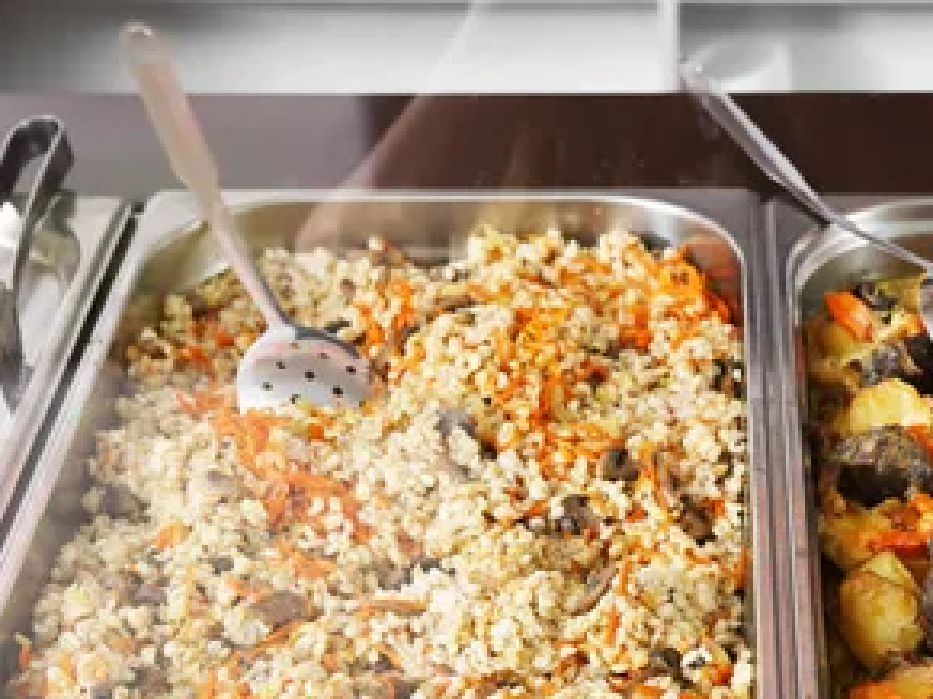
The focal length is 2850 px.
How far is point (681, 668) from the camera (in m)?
1.15
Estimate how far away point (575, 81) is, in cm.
149.2
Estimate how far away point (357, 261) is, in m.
1.38
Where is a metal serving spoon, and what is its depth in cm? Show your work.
Position in the image: (283, 338)
Endpoints: (126, 30), (325, 408)
Size in the image = sqrt((325 - 126)**2 + (408 - 30)**2) = 427 px
Actual size ~ 19.3 cm
Depth = focal length * actual size / size in the image = 2850 * 19.3 / 427 = 128.8 cm
